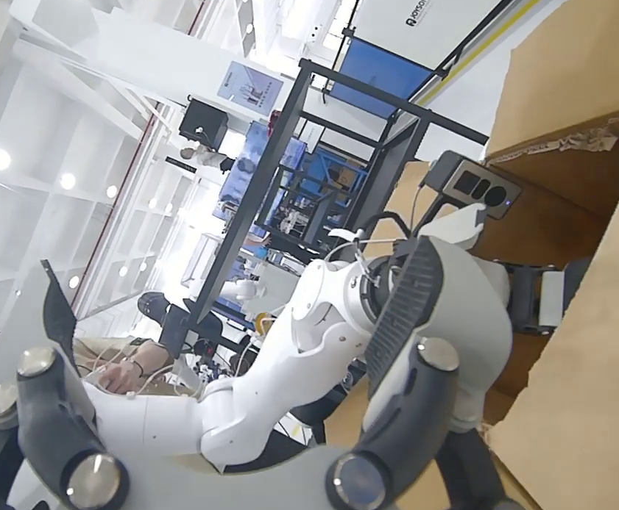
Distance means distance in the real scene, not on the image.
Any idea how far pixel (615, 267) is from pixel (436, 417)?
~19.9 cm
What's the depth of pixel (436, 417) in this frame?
~7.8 cm
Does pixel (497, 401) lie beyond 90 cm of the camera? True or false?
false
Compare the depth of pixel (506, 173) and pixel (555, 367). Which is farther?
pixel (506, 173)
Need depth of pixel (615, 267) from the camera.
~21.5 cm
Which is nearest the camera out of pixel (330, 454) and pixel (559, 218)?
pixel (330, 454)
